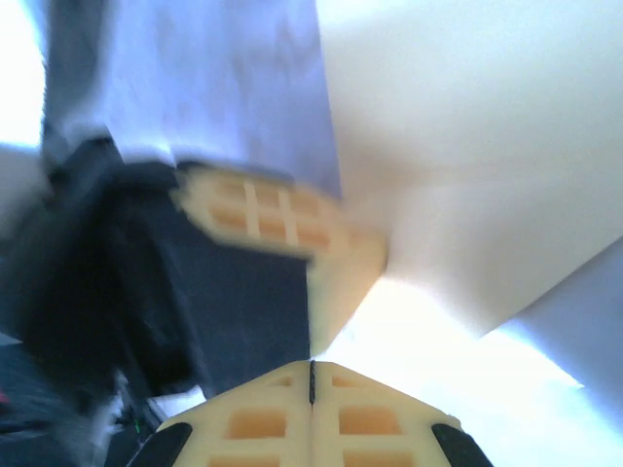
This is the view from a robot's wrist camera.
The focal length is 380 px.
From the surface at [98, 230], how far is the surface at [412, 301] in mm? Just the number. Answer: 92
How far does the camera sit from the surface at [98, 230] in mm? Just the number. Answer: 90
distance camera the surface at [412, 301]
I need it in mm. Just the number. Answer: 123
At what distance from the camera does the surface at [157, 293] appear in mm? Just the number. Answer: 95
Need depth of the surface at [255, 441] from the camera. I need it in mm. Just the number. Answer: 59
